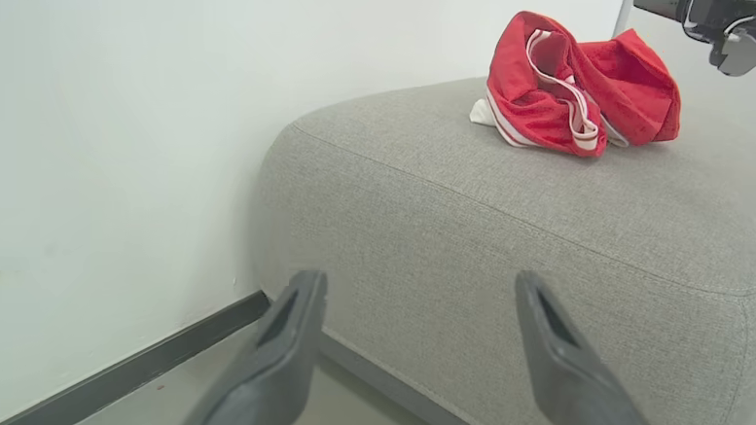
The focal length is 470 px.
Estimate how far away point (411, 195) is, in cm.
45.0
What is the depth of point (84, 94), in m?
0.41
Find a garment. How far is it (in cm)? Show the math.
Pixel: (580, 94)
Edges: (489, 73), (679, 108)
Apparent span = √((679 − 489)² + (108 − 73)²) = 193 px
True span ≈ 20.1 cm
Depth = focal length × true span / apparent span = 470 × 20.1 / 193 = 48.9 cm
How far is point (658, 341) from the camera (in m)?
0.36
